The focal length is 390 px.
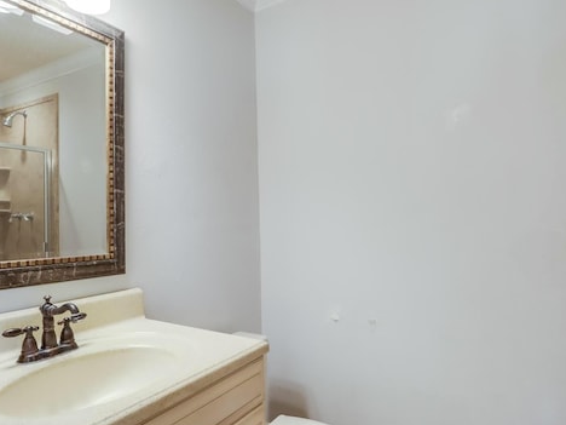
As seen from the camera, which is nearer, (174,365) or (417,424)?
(174,365)

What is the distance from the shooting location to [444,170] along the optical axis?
1567 mm

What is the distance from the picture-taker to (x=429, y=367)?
1576mm

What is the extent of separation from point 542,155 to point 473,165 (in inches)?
8.2

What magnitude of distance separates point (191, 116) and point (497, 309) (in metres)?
1.40

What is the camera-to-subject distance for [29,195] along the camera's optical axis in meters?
1.05

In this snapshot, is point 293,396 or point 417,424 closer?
point 417,424

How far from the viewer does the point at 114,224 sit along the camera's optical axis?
125 centimetres

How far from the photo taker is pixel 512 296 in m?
1.45

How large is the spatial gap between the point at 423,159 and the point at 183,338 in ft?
3.78

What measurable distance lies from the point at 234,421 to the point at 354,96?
140 cm

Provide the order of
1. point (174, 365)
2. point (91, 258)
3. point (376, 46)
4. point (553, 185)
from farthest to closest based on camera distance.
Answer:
1. point (376, 46)
2. point (553, 185)
3. point (91, 258)
4. point (174, 365)

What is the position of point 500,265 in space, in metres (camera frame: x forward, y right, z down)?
(1.47, 0.79, 0.20)

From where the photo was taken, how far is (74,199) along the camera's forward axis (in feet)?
3.80

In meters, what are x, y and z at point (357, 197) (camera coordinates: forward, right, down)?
(1.73, 0.32, -0.06)

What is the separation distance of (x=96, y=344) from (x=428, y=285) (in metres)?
1.24

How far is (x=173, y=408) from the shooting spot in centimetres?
72

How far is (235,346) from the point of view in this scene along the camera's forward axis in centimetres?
96

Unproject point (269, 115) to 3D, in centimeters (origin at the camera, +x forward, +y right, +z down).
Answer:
(199, -8, -49)

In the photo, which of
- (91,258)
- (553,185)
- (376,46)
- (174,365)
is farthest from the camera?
(376,46)

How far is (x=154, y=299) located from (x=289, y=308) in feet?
2.42

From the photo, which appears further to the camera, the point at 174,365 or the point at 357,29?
the point at 357,29

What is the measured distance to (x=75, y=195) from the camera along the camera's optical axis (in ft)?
3.81
